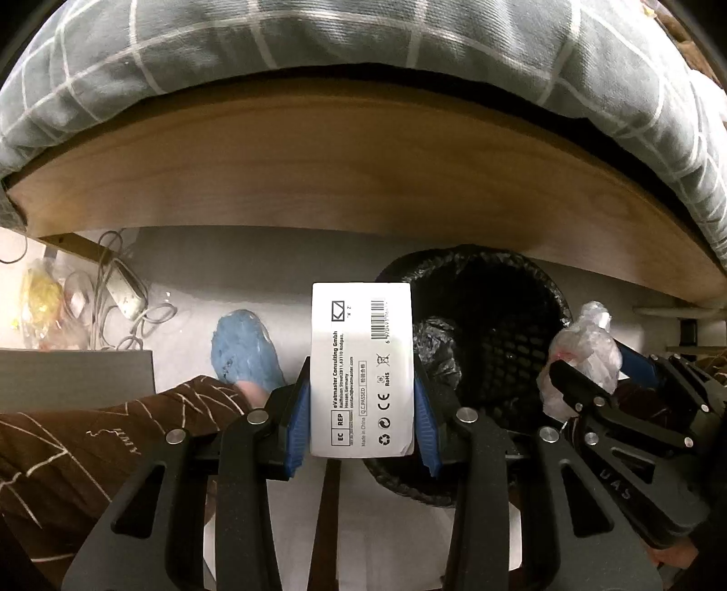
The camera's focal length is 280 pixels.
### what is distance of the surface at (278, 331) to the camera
0.499 metres

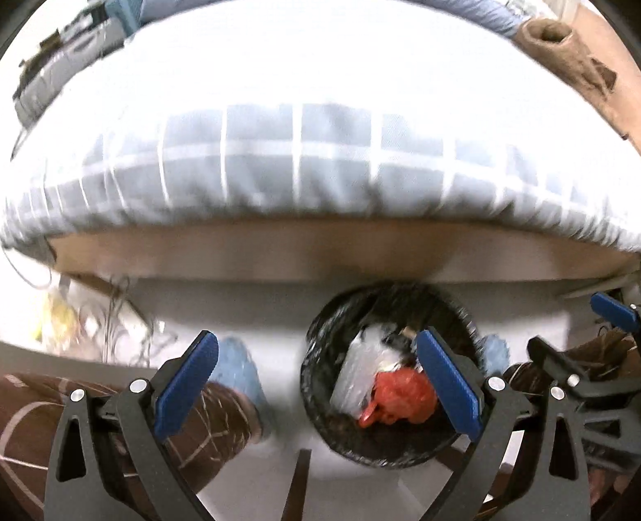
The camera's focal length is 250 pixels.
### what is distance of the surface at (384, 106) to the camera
0.135 metres

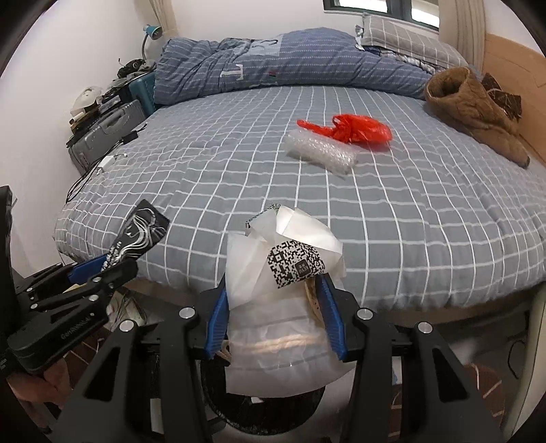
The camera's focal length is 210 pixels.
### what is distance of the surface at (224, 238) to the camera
0.292 metres

